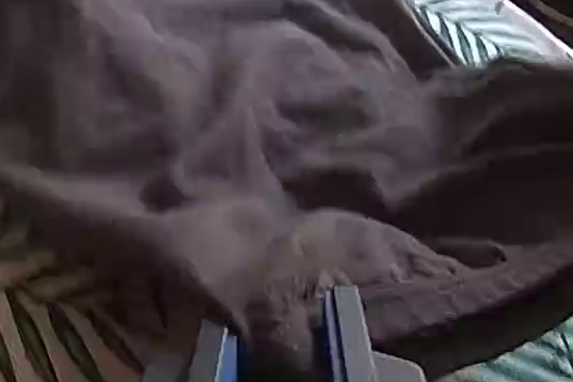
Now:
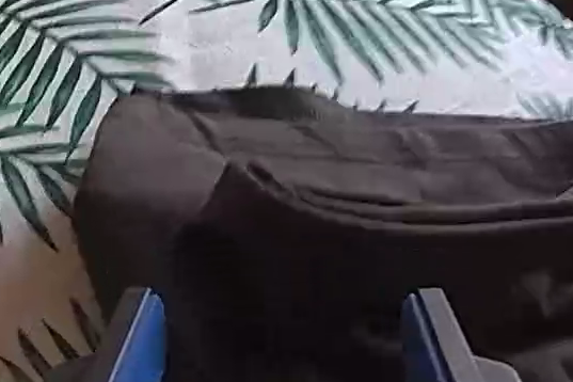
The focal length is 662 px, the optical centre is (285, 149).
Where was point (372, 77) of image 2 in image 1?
out of view
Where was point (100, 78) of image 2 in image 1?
out of view
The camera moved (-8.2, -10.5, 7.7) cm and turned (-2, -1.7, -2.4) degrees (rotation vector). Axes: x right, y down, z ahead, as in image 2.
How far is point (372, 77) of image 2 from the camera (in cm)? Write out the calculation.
In image 1: out of view, so can't triangulate
Depth ≈ 26.7 cm
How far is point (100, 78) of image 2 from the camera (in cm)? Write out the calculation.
In image 1: out of view, so can't triangulate
Depth ≈ 23.4 cm
